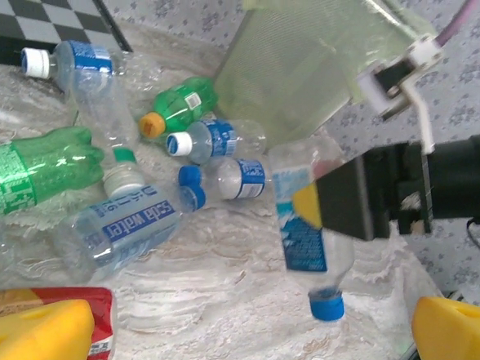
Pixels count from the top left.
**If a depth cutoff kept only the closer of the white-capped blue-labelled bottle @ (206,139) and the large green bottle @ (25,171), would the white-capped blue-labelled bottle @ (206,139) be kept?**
No

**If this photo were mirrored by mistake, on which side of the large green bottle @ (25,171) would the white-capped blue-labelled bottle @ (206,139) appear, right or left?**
Left

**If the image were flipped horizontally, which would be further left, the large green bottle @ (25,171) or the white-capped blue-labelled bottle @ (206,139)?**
The white-capped blue-labelled bottle

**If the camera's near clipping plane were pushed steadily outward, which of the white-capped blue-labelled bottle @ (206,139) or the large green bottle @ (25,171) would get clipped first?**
The large green bottle

